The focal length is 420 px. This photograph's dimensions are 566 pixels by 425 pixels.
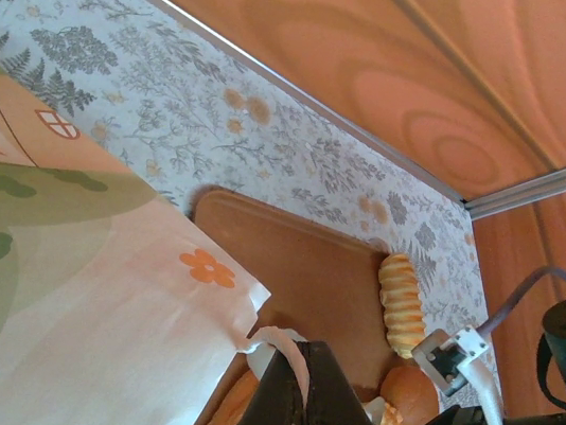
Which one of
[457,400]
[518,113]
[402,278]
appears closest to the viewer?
[402,278]

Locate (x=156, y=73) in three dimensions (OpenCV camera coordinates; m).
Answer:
(-0.136, -0.150, 0.450)

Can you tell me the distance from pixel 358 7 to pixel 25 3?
0.37 meters

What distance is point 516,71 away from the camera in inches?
24.20

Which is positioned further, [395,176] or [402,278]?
[395,176]

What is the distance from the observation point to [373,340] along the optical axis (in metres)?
0.55

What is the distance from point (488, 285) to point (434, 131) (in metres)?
0.38

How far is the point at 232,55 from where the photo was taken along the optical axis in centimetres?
55.0

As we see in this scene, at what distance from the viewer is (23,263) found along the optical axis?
184mm

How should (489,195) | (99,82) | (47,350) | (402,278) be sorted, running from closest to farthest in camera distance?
(47,350) → (99,82) → (402,278) → (489,195)

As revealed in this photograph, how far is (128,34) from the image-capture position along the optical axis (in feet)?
1.45

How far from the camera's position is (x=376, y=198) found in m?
0.67

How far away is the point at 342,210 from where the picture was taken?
59.9 centimetres

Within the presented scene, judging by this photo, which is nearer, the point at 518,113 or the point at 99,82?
the point at 99,82

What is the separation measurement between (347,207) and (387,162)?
175 millimetres

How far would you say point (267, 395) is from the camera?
0.07m

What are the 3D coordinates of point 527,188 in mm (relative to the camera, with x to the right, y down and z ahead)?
(531, -53, 878)

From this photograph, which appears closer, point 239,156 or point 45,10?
point 45,10

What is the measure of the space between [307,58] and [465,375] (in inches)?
18.75

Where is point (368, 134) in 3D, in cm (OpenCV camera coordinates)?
(15.1, -13.8, 72.9)

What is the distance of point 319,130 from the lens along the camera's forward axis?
0.62 metres

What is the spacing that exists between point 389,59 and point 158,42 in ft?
1.08

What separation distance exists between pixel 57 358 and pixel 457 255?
773 mm
